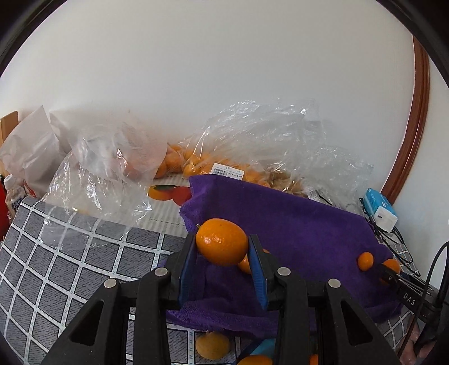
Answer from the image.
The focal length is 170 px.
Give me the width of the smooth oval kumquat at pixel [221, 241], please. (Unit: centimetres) 3.4 centimetres or so.
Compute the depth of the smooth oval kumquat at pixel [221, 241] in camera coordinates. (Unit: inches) Approximately 4.0 inches.
